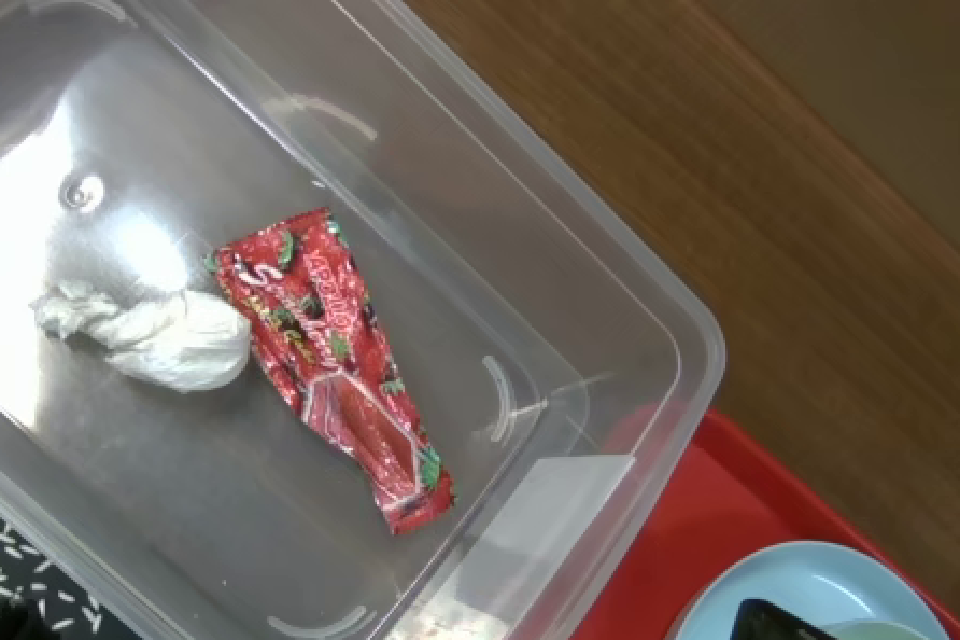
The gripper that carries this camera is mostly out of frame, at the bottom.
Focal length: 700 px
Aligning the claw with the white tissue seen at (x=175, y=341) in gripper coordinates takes 0.08 meters left and 0.02 meters down.
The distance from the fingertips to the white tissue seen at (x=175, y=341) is 0.18 meters.
